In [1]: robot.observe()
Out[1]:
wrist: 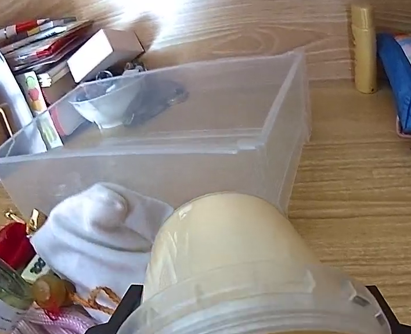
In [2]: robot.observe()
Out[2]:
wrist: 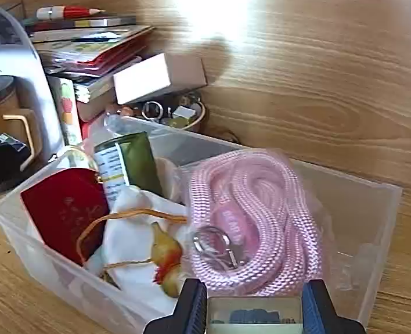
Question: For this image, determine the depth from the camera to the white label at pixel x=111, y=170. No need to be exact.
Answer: 24 centimetres

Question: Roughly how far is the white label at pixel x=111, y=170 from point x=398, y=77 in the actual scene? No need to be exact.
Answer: 27 centimetres

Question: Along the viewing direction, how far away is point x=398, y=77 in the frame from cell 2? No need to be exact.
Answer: 30 centimetres

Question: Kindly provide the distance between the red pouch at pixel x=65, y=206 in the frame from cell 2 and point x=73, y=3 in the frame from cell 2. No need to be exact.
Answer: 33 centimetres

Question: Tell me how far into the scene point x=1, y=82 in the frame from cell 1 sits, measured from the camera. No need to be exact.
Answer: 41 centimetres

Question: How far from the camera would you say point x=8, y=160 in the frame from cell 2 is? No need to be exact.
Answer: 16 centimetres

